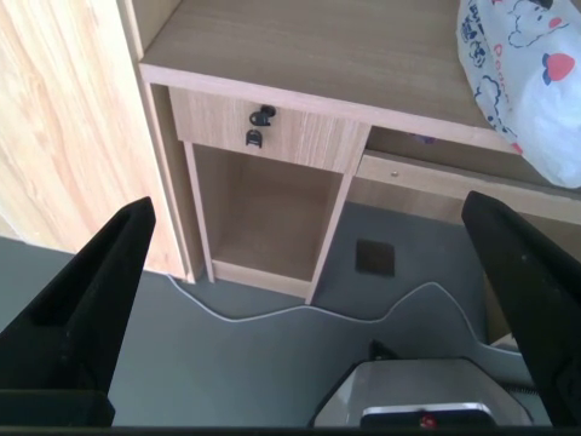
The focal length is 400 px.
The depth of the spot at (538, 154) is 428 mm.
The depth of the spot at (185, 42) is 524 mm.
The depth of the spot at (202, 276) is 1058 mm.
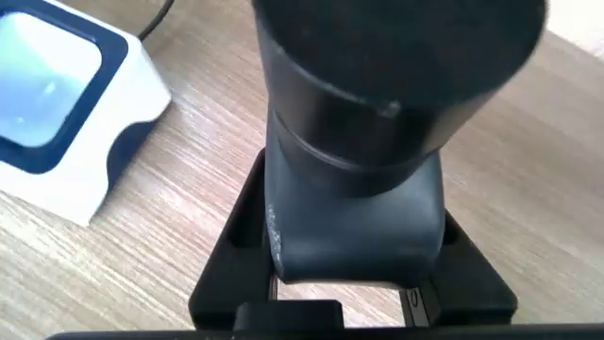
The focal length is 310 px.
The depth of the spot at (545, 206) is 258 mm.
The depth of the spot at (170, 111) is 234 mm.
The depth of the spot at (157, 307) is 189 mm.
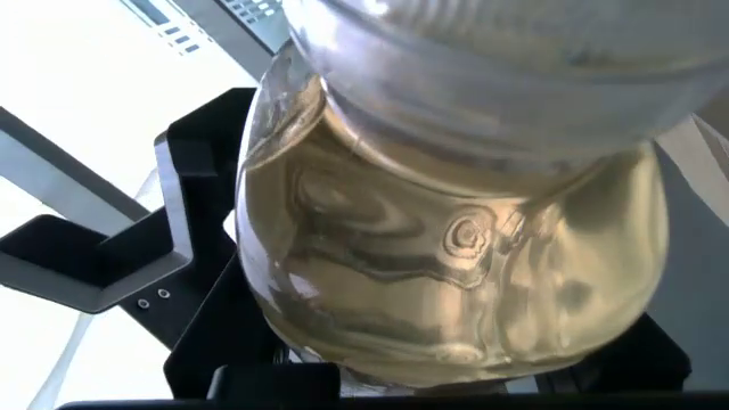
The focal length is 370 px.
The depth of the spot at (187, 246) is 237 mm.
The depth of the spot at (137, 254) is 267 mm.
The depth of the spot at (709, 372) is 956 mm.
